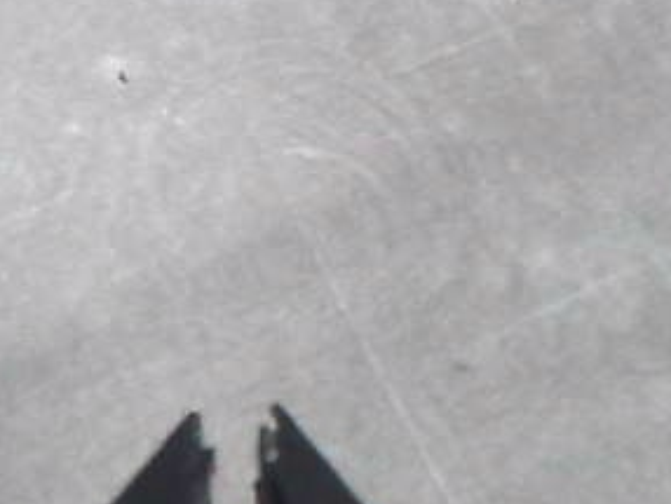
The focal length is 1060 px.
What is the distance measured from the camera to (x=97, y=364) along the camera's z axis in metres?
0.267

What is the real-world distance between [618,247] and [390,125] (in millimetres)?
71

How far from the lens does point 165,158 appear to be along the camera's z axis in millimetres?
290

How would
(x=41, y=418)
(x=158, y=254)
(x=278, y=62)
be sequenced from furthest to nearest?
1. (x=278, y=62)
2. (x=158, y=254)
3. (x=41, y=418)

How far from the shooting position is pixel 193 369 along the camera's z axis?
27.1 centimetres

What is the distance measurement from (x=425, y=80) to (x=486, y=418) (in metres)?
0.099

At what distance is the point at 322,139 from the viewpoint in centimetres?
30.1

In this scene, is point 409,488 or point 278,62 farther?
point 278,62

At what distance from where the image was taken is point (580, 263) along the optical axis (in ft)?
0.988

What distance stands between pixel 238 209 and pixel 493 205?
7.2 cm

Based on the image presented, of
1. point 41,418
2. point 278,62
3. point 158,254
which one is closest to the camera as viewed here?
point 41,418

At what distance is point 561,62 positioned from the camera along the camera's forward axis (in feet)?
1.065

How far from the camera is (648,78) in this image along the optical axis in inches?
12.90

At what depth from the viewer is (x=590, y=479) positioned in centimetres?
27.9

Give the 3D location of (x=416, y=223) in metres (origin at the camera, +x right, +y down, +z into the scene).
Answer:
(0.022, -0.008, 0.297)

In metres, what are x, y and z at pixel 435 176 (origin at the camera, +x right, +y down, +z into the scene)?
(0.028, -0.021, 0.303)

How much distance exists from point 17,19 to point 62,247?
0.072 meters

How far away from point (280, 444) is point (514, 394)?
172 mm

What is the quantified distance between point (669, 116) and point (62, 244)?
18.1 centimetres

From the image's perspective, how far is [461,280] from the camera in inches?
11.54

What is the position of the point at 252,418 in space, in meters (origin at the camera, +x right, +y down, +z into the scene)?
(-0.021, 0.042, 0.269)

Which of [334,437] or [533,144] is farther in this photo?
[533,144]

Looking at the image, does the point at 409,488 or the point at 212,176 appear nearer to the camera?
the point at 409,488
